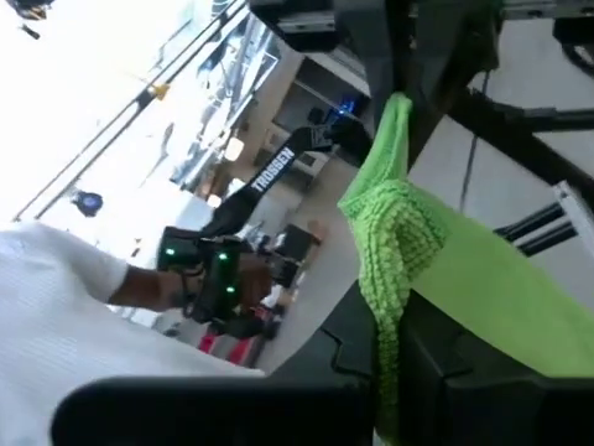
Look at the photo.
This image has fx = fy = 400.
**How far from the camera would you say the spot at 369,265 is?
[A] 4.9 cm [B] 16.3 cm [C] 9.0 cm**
[C] 9.0 cm

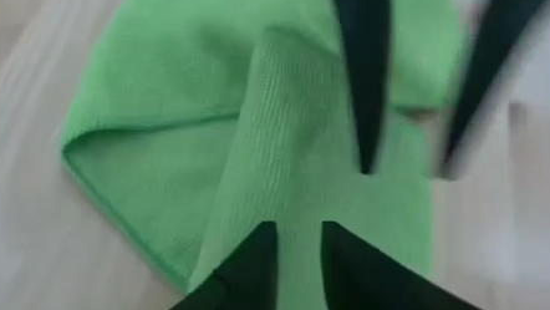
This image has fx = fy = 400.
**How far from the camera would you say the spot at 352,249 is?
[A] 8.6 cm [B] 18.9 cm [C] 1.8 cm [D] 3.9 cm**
[A] 8.6 cm

